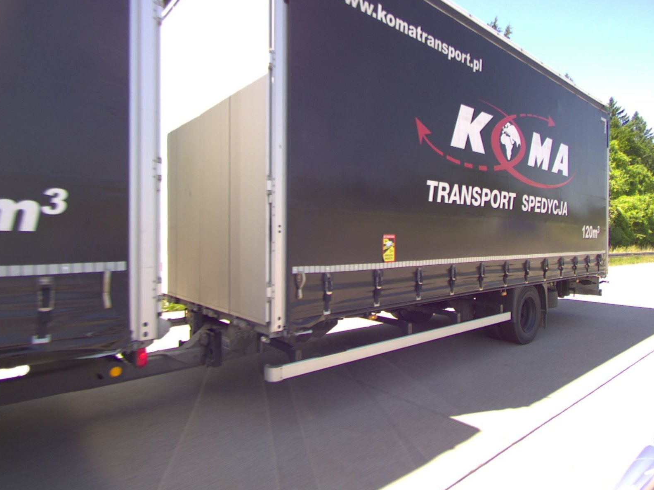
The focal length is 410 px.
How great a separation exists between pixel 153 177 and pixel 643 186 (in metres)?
54.4

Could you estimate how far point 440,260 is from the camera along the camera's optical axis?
430cm

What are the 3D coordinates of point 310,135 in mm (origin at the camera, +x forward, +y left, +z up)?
(3408, 136, 878)

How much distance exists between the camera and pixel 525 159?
5.50 metres

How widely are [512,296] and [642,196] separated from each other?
47898 millimetres

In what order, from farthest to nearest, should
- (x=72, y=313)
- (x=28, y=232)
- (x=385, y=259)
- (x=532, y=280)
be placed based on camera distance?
(x=28, y=232) → (x=72, y=313) → (x=532, y=280) → (x=385, y=259)

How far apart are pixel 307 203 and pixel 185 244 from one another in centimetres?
126

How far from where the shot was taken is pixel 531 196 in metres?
5.59

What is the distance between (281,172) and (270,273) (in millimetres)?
934

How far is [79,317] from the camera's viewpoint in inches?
290

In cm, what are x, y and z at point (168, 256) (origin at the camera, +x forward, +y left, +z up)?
(249, 95, -7)

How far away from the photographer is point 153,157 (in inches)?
178

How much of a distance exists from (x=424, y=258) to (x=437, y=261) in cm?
22

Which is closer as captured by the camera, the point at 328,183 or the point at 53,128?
the point at 328,183

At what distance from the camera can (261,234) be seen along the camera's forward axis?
4.09 metres

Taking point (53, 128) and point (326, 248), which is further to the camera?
point (53, 128)

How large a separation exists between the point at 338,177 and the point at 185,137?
1.54m

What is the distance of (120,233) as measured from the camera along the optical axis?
36.4 feet

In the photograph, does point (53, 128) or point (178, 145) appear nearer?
point (178, 145)

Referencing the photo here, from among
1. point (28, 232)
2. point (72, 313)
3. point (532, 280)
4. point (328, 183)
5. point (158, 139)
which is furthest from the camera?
point (28, 232)

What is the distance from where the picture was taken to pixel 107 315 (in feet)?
25.0

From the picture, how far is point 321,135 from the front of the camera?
331cm

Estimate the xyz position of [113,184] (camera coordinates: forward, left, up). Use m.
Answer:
(11.12, 5.76, 1.56)
